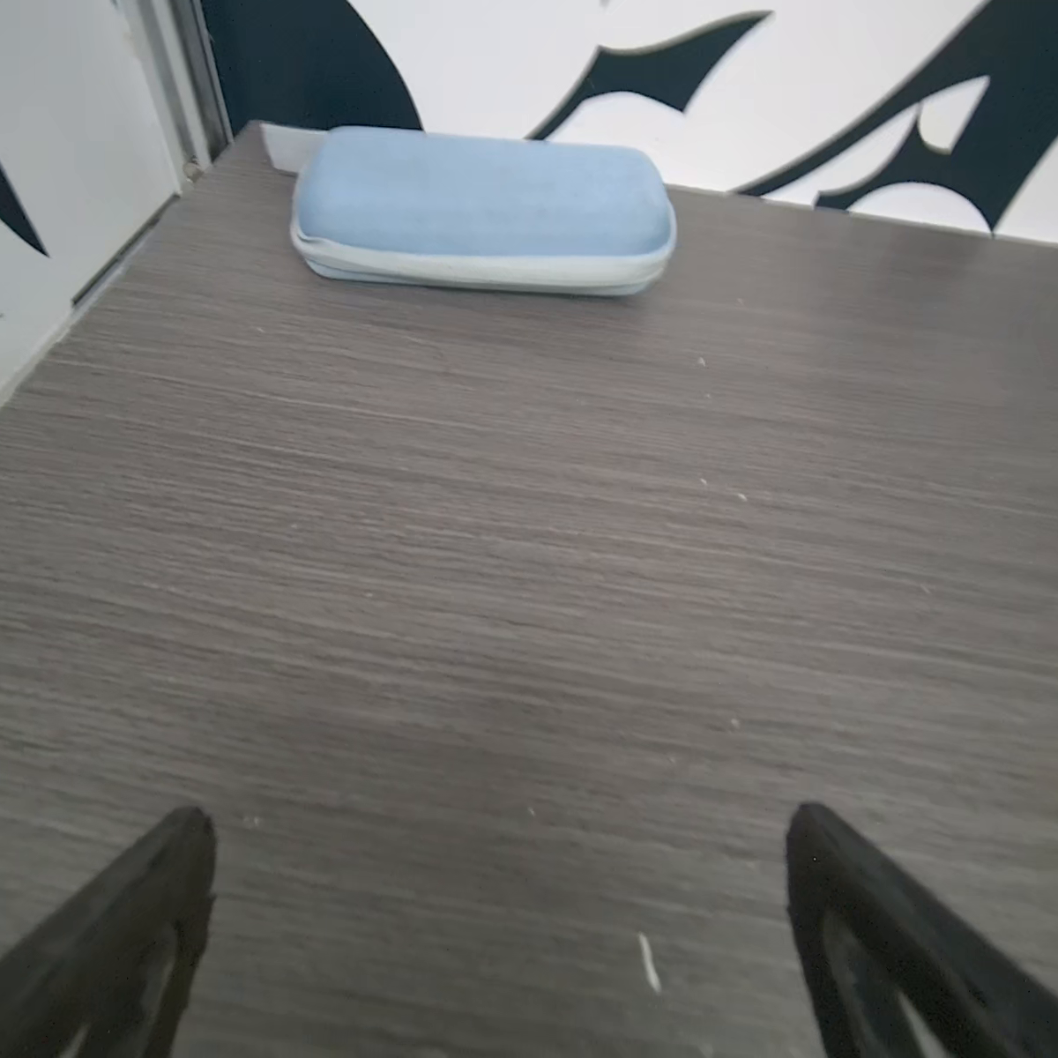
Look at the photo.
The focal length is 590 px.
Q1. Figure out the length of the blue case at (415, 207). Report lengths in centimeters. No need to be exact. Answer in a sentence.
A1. In real life, the blue case at (415, 207) is about 17 centimetres long.

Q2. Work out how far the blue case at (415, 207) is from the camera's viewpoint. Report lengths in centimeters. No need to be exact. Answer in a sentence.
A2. The range from the camera to the blue case at (415, 207) is 26 centimetres.

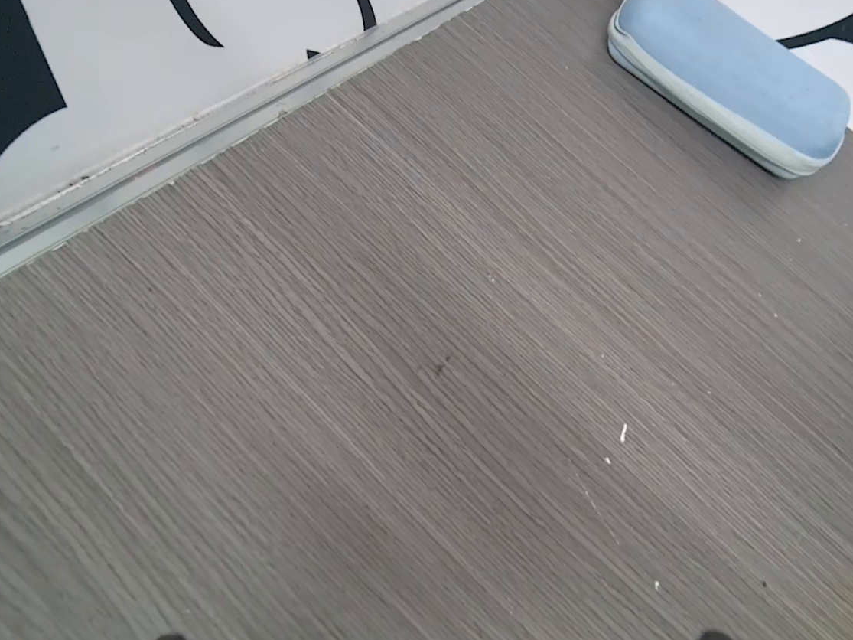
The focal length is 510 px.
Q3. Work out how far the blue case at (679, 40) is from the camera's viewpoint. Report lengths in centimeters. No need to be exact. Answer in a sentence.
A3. The range from the camera to the blue case at (679, 40) is 35 centimetres.

